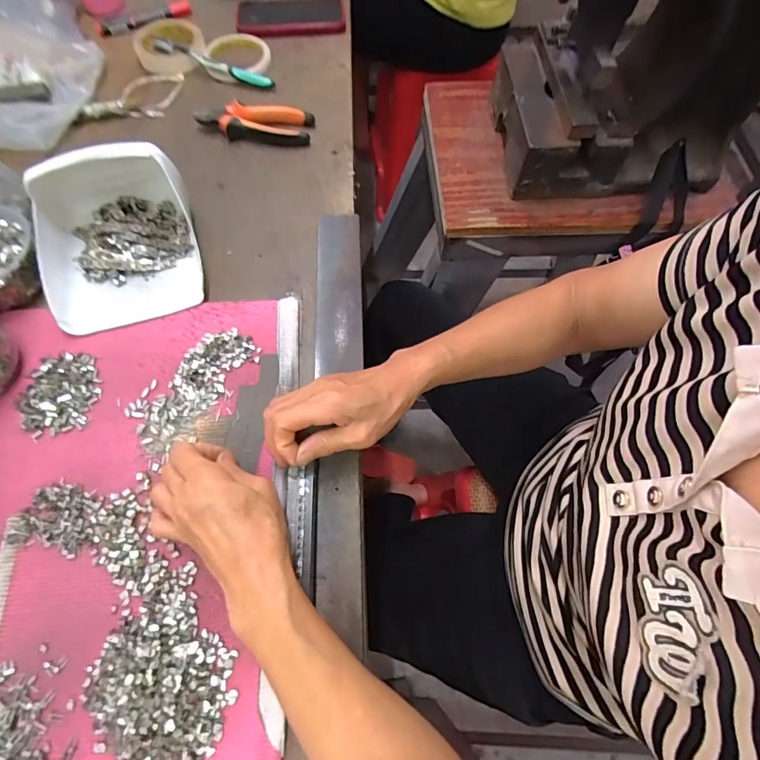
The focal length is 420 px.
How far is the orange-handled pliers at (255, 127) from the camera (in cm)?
56.1
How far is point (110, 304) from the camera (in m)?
0.397
